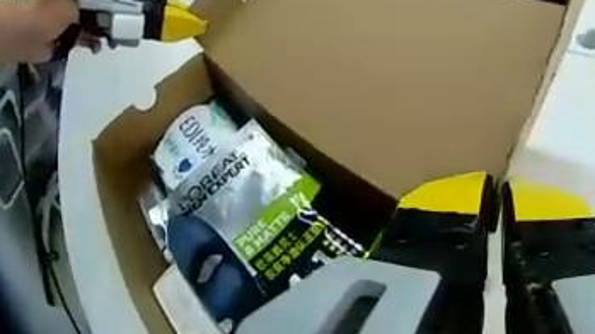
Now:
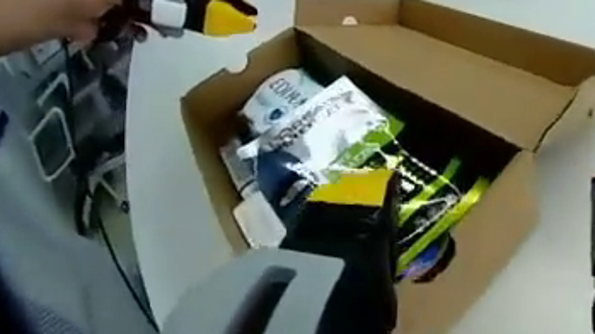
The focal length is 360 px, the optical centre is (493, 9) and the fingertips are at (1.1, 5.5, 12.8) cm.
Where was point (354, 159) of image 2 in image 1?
[269, 228]
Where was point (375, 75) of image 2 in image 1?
[280, 123]
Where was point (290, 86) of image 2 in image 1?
[200, 127]
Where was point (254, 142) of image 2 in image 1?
[165, 201]
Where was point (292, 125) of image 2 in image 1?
[200, 182]
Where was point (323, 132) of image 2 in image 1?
[233, 193]
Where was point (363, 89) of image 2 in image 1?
[274, 136]
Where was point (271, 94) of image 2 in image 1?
[181, 138]
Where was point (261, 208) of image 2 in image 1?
[179, 288]
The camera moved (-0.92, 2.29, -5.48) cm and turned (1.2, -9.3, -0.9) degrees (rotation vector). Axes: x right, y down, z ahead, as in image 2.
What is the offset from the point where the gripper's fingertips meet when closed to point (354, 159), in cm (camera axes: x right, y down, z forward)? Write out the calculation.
In image 1: (269, 228)
Lens distortion: too large to triangulate
Estimated depth ≈ 21.2 cm
Right of the camera ≈ -9.3 cm
Down from the camera ≈ 10.0 cm
From the fingertips = (right, down, depth) - fingertips = (-9.3, 10.0, 21.2) - (1.1, 5.5, 12.8) = (-10.4, 4.5, 8.4) cm
Between the fingers? no
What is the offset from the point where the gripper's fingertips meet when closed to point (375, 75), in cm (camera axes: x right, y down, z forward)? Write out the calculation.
In image 1: (280, 123)
Lens distortion: too large to triangulate
Estimated depth ≈ 25.1 cm
Right of the camera ≈ -8.6 cm
Down from the camera ≈ 4.9 cm
From the fingertips = (right, down, depth) - fingertips = (-8.6, 4.9, 25.1) - (1.1, 5.5, 12.8) = (-9.7, -0.6, 12.3) cm
Between the fingers? no
